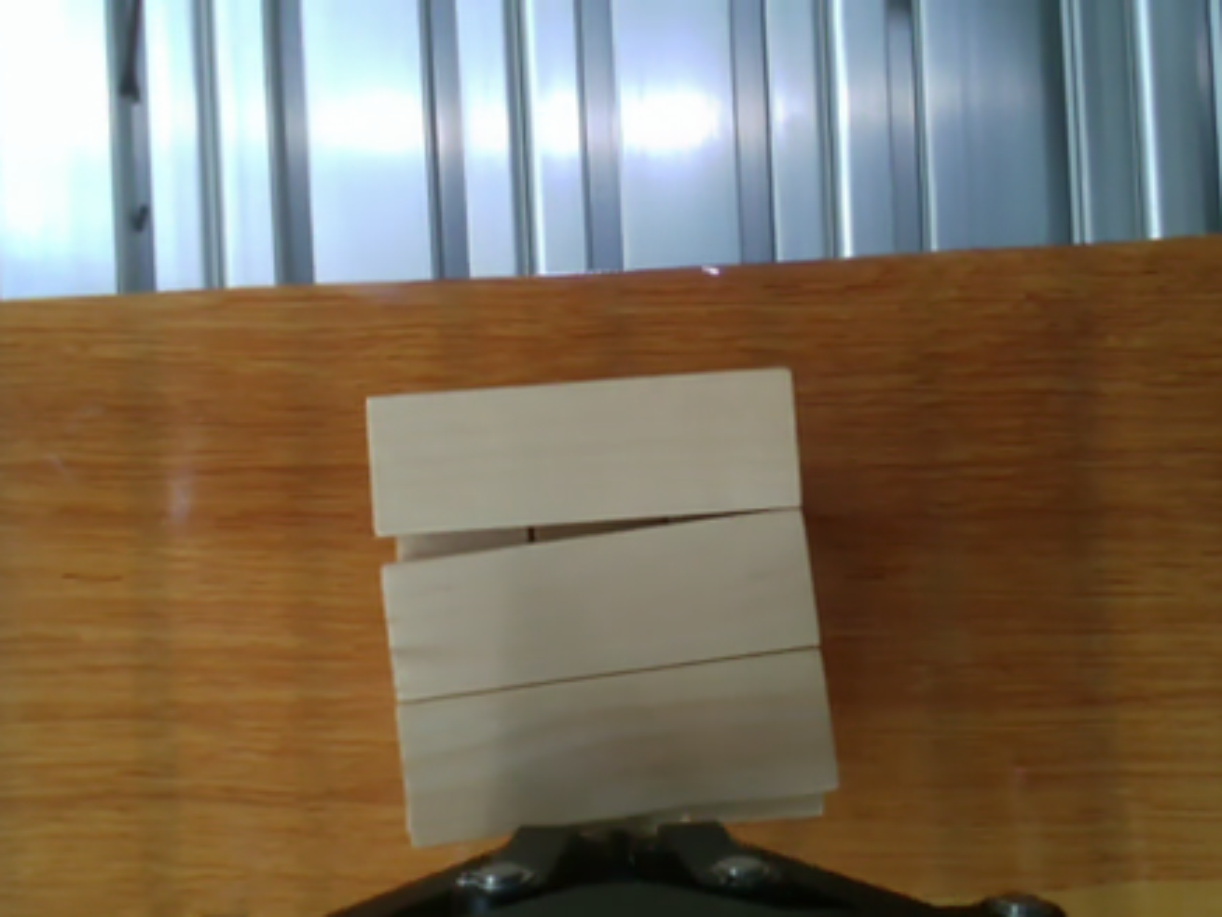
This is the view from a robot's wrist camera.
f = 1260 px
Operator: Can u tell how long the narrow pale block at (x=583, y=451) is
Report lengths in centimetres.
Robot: 7.4 centimetres or so.
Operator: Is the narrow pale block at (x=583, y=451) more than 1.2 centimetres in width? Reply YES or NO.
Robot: YES
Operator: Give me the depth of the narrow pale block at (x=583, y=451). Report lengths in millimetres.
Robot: Around 221 millimetres.
